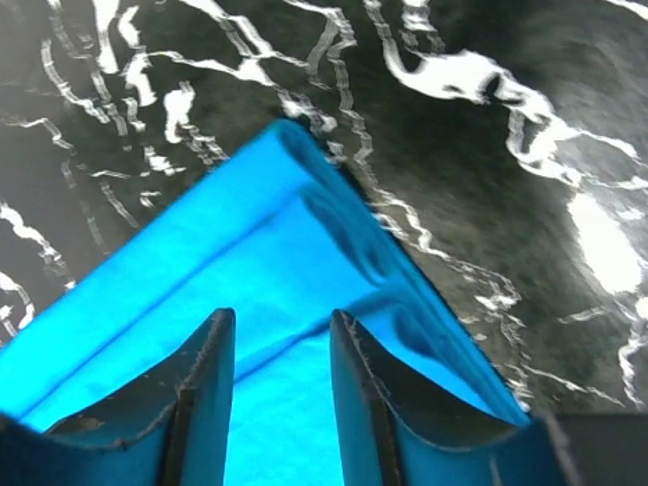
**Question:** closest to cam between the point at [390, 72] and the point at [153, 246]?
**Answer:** the point at [390, 72]

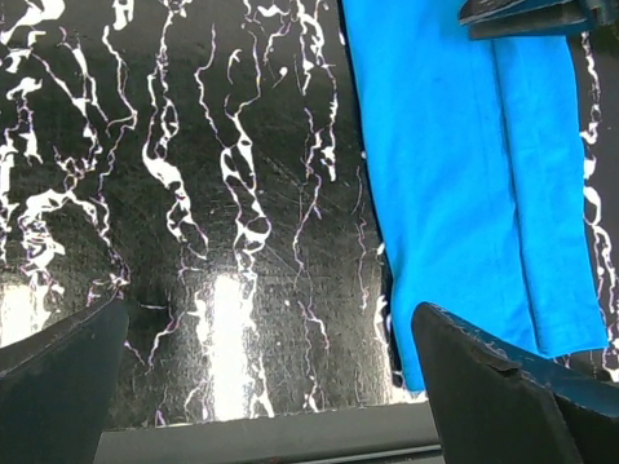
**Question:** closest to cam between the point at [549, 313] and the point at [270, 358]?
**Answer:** the point at [270, 358]

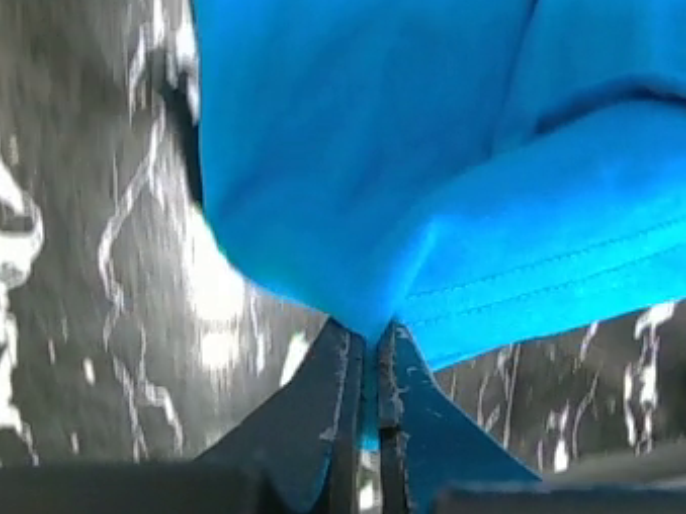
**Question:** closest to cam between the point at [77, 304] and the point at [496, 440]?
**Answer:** the point at [496, 440]

